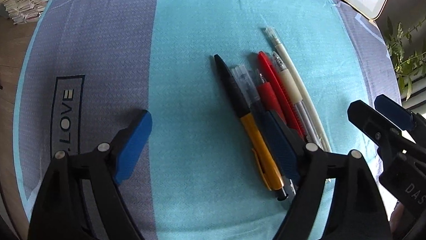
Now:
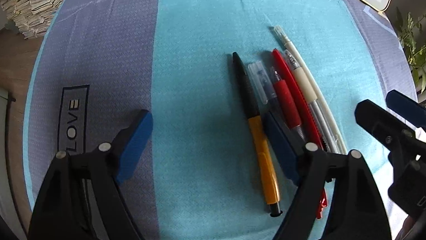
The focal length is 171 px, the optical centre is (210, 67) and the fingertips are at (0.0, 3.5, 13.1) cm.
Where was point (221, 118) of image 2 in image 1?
[217, 113]
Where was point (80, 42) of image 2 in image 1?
[75, 30]
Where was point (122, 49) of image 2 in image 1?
[119, 40]
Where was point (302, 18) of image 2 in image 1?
[296, 21]
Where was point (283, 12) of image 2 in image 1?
[279, 14]
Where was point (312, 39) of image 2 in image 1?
[304, 42]
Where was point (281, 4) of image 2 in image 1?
[277, 6]
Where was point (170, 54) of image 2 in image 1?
[168, 48]
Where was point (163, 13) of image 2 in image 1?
[162, 6]
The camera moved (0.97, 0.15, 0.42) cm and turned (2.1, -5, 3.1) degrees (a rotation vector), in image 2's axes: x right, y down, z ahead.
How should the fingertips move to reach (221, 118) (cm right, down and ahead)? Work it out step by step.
In image 1: (217, 113)
Lens distortion: small
Without the rotation = (217, 113) rotated by (-2.1, 5, -3.1) degrees = (235, 119)
Parallax in x = 235 - 221 = 14 px
Pixels from centre = 235 - 210 = 25 px
Depth = (focal length · move right - pixels from centre · move ahead) / parallax = (171 · 0.97 - 25 · 0.42) / 14 = (165.87 - 10.5) / 14 = 155.37 / 14 = 11.1 cm
Right of the camera = (x - centre x) · depth / focal length = (221 - 210) · 11.1 / 171 = 0.7 cm
Down from the camera = (y - centre y) · depth / focal length = (118 - 67) · 11.1 / 171 = 3.3 cm
From the fingertips = (right, down, depth) - fingertips = (0.7, 3.3, 11.1) - (0.0, 3.5, 13.1) = (0.7, -0.2, -2.0) cm
Between the fingers? yes
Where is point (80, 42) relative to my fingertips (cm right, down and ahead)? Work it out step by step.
In image 1: (75, 30)
Lens distortion: too large to triangulate
Depth by eye ≈ 14.5 cm
Right of the camera ≈ -14.2 cm
Down from the camera ≈ -2.7 cm
From the fingertips = (right, down, depth) - fingertips = (-14.2, -2.7, 14.5) - (0.0, 3.5, 13.1) = (-14.2, -6.2, 1.4) cm
Between the fingers? no
